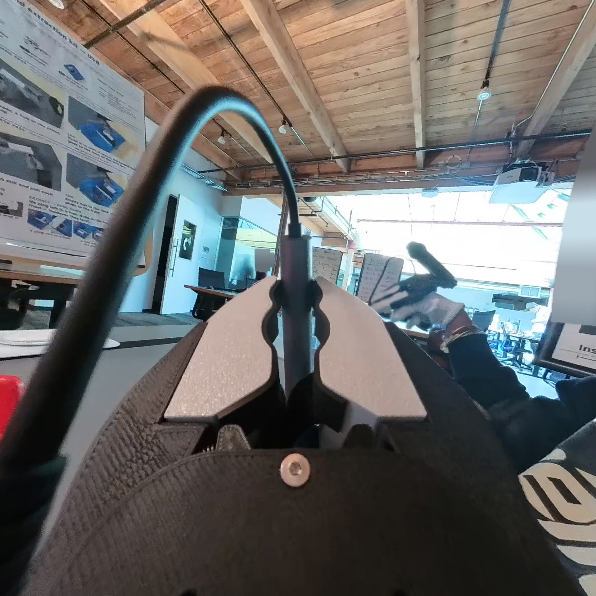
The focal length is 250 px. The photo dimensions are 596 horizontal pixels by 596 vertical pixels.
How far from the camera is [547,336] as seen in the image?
20.59 inches

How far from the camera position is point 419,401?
0.218ft

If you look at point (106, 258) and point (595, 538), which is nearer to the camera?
point (106, 258)

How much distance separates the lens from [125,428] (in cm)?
6.0

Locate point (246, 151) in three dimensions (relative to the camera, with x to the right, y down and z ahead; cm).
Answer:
(-99.6, -285.5, 487.7)

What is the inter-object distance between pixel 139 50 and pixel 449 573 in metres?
4.71

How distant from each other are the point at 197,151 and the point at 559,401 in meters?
5.76

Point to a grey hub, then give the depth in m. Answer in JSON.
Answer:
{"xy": [295, 290], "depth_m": 0.121}

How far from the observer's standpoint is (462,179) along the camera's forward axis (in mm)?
3775

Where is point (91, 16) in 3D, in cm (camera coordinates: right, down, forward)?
(-223.9, -305.1, 271.4)

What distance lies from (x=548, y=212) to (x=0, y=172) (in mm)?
6415

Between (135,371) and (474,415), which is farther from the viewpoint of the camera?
(135,371)

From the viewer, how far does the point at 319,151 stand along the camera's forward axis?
451.6 centimetres

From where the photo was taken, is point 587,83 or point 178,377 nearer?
point 178,377

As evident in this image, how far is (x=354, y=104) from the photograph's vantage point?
3288 mm

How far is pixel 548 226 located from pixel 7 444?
257.26 inches

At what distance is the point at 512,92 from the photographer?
274.6cm

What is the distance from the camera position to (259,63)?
9.638 feet
